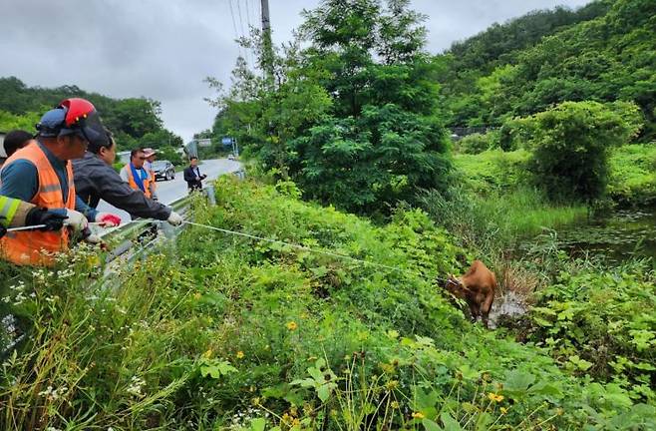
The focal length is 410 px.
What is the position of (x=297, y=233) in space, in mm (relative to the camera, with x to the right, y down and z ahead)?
(-397, 241, 5332)

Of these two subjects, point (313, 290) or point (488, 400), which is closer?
point (488, 400)

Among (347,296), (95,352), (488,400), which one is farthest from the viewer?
(347,296)

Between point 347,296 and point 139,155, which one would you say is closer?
point 347,296

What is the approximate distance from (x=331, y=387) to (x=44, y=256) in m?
1.49

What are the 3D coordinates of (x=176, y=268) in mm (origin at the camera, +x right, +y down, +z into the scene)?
(-1216, 430, 3287)

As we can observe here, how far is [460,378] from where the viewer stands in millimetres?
2105

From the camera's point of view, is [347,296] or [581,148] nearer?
[347,296]

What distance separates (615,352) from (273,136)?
27.0 feet

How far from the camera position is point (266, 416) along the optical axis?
2057 millimetres

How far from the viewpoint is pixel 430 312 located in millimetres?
4062

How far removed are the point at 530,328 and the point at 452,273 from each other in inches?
54.6

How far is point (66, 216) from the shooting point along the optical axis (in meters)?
2.05

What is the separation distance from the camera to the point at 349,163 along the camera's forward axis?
35.2 ft

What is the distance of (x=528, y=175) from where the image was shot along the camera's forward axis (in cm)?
1609

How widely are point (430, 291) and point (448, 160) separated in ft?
25.8

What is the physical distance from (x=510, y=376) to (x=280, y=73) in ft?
30.6

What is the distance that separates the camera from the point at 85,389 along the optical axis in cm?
179

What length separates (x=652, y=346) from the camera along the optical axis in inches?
161

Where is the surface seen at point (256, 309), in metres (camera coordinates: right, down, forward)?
(-0.51, 0.67, 2.91)

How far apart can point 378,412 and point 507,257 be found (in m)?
7.46

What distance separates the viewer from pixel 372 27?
1150 cm

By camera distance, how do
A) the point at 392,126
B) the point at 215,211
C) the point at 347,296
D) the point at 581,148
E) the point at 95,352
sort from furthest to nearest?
the point at 581,148
the point at 392,126
the point at 215,211
the point at 347,296
the point at 95,352
